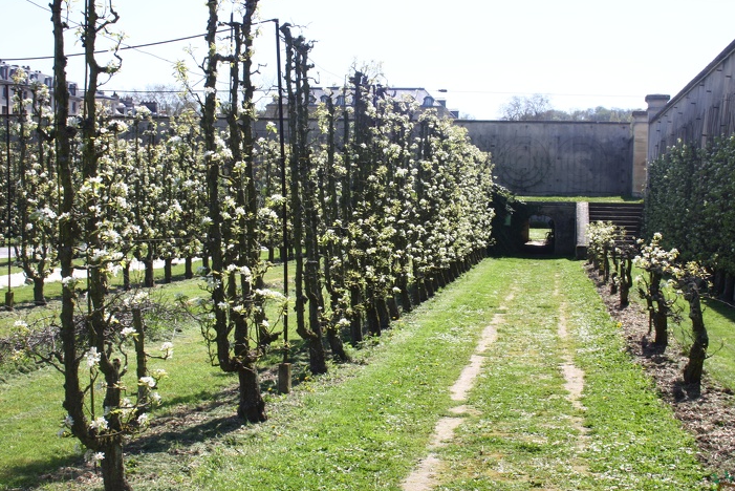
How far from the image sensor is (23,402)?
41.8ft

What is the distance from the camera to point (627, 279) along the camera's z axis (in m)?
21.2

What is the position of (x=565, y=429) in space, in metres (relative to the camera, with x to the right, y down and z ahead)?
(2.76, 2.56, 10.77)

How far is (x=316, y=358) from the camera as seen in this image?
1453 cm

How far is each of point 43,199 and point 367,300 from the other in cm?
946

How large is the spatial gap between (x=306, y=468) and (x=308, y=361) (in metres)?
6.72

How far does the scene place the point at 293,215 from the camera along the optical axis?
48.1 ft

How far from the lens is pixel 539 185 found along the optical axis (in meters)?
54.1

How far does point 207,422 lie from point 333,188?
27.5ft

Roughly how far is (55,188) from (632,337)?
14.5 m

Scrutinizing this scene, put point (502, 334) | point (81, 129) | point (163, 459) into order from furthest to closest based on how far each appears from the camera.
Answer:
point (502, 334) > point (163, 459) > point (81, 129)

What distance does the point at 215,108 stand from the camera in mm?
10762

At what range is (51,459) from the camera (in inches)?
389

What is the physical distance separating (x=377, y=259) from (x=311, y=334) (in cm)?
474

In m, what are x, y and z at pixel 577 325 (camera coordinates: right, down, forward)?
(5.30, 2.03, 19.52)

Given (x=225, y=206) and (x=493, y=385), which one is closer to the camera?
(x=225, y=206)

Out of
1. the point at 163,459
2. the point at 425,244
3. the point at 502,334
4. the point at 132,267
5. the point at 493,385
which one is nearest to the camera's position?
the point at 163,459

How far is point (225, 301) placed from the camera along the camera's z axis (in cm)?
1095

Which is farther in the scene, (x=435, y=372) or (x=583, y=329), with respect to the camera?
(x=583, y=329)

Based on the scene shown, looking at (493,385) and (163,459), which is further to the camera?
(493,385)

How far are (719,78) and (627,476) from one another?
72.4ft

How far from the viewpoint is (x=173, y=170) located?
2811 centimetres

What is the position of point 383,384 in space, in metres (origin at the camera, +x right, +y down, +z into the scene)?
(0.27, 2.43, 13.44)
